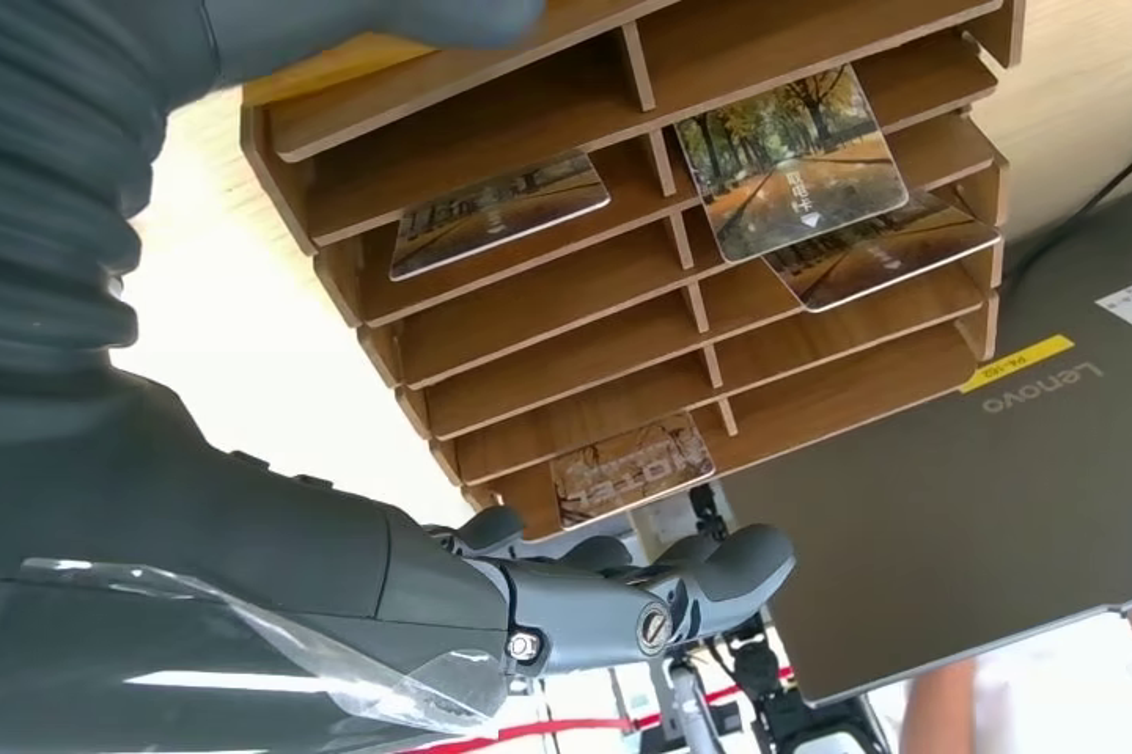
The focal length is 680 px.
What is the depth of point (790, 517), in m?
0.369
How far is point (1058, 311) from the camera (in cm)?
40.5
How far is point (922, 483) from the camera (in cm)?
35.3
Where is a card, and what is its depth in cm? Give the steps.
Pixel: (793, 165)
Edge pixels: (701, 195), (881, 133)
Size in pixels = √((881 − 701)² + (195 − 133)²) = 190 px
Actual size ≈ 5.5 cm
Depth = focal length × actual size ÷ size in pixels = 680 × 5.5 ÷ 190 = 19.7 cm
